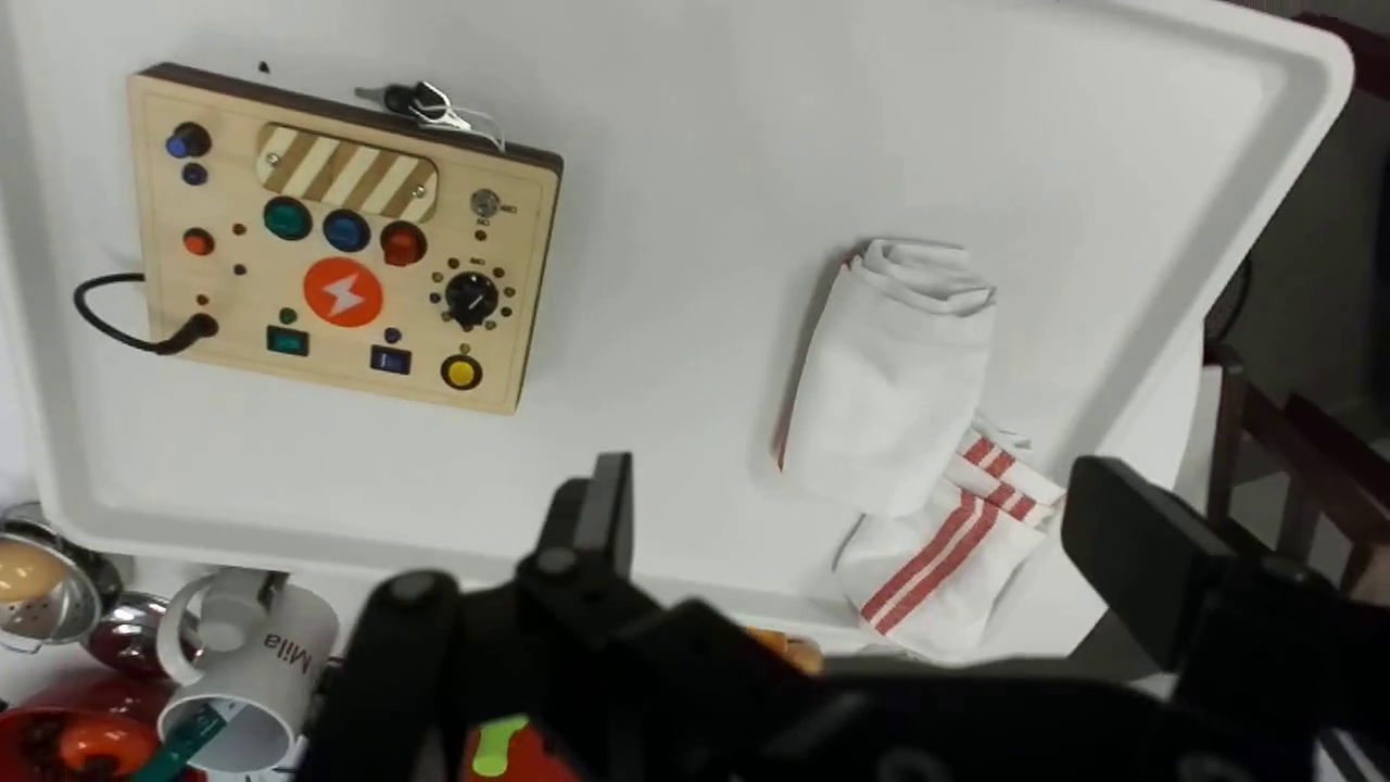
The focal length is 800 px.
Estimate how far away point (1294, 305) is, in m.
1.480
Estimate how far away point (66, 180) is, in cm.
41.1
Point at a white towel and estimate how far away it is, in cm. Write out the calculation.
Location: (891, 383)
Opposite edges: (855, 508), (931, 244)
Size in the image = √((931 - 855)² + (508 - 244)²) = 275 px
Real size ≈ 17.2 cm
Distance = focal length · real size / size in the image = 800 · 17.2 / 275 = 50.0 cm
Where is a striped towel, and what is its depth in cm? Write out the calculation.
Location: (929, 563)
Opposite edges: (885, 636), (1011, 433)
Size in the image = √((1011 - 885)² + (636 - 433)²) = 239 px
Real size ≈ 17.6 cm
Distance = focal length · real size / size in the image = 800 · 17.6 / 239 = 58.9 cm
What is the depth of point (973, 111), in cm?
41.9
